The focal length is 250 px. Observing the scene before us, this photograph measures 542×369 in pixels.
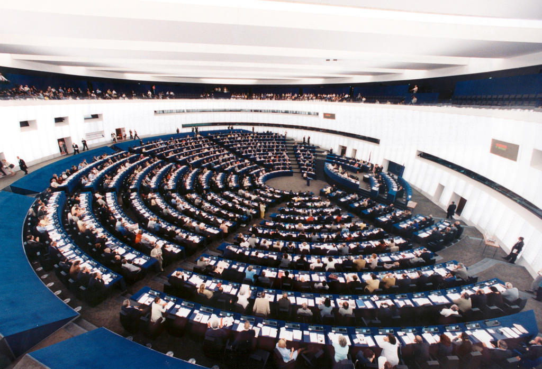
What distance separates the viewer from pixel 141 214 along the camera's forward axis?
1266 cm

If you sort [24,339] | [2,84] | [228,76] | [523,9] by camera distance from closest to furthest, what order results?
[24,339] → [523,9] → [2,84] → [228,76]

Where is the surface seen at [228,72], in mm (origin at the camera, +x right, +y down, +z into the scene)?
(-4556, -11969, 26344)

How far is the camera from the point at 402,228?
1337 cm

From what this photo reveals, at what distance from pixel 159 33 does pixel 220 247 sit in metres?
9.31

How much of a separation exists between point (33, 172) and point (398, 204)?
25.0 m

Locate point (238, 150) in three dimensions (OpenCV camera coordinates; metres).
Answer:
(-3.80, -3.98, 28.75)

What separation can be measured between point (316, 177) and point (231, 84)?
2495cm

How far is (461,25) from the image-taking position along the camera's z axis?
889 centimetres

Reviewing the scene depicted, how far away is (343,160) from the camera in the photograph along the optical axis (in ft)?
89.5

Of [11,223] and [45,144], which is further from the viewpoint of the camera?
[45,144]

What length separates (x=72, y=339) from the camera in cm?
536

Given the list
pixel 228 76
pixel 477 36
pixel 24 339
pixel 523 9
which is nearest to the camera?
pixel 24 339

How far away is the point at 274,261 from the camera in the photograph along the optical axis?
973 cm

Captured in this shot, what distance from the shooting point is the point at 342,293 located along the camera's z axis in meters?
8.58

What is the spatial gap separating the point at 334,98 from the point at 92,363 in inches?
1272

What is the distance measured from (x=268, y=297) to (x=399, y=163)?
2129cm

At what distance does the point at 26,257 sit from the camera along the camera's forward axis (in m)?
8.48

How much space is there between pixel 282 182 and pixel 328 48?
1319 centimetres

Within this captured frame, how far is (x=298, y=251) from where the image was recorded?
10.7 meters

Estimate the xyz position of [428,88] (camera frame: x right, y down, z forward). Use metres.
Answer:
(15.31, -9.31, 23.88)

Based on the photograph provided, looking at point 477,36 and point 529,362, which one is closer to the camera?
point 529,362

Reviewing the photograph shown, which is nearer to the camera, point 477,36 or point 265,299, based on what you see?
point 265,299
